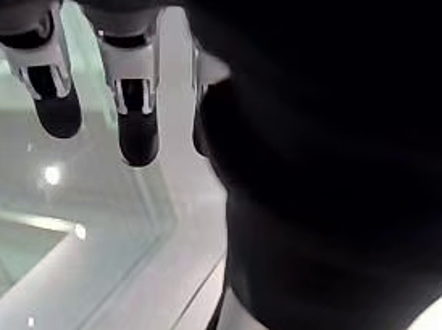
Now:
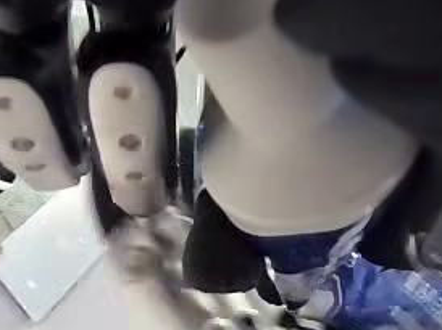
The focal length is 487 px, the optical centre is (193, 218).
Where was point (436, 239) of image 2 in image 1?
on the gripper
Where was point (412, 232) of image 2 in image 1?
on the gripper
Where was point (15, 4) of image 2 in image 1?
on the gripper
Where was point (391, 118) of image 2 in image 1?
on the gripper
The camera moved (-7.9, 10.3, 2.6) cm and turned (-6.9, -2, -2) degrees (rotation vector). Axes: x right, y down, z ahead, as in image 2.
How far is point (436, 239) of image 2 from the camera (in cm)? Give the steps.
Match in image 1: it moves with the camera, so can't triangulate
Depth ~ 8.3 cm
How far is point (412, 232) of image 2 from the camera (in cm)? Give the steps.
Match in image 1: it moves with the camera, so can't triangulate
Depth ~ 8.6 cm
